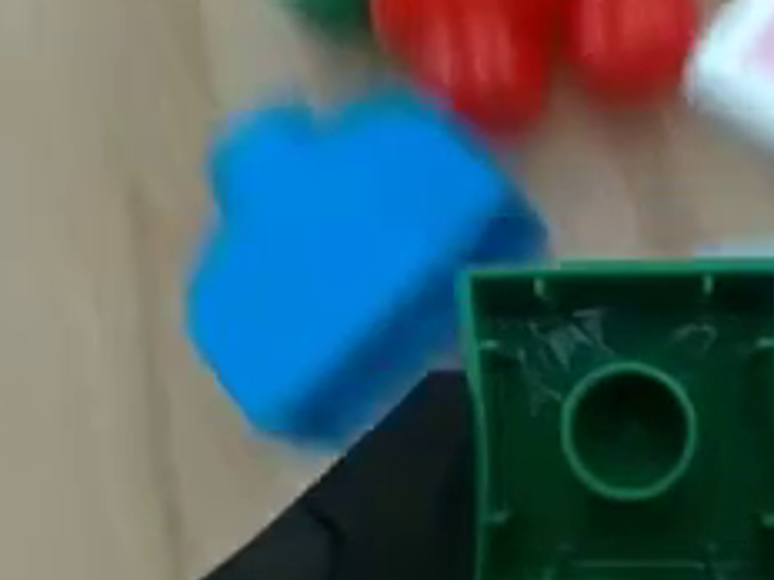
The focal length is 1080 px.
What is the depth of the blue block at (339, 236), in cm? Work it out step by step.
True size ~ 6.2 cm
Edges: (210, 366), (453, 123)
Size in pixels = sqrt((453 - 210)**2 + (366 - 123)**2) = 344 px
Depth = focal length * true size / size in pixels = 1080 * 6.2 / 344 = 19.5 cm
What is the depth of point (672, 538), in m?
0.100
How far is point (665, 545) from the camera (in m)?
0.100
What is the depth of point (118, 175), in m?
0.250
